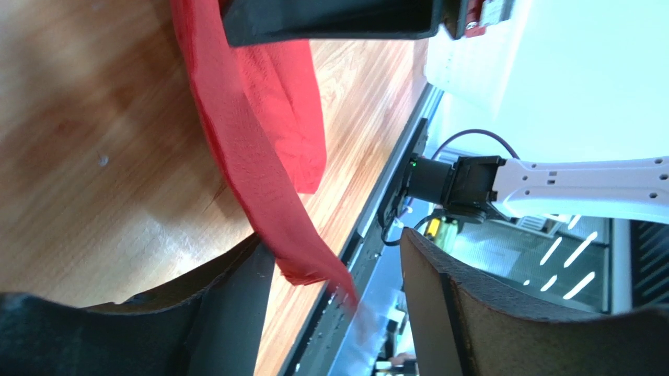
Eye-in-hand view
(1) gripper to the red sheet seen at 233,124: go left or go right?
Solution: left
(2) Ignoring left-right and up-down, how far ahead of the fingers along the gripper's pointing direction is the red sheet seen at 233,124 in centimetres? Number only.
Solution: 2.5
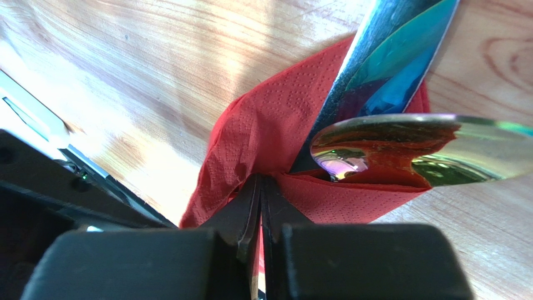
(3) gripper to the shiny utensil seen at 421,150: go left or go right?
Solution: right
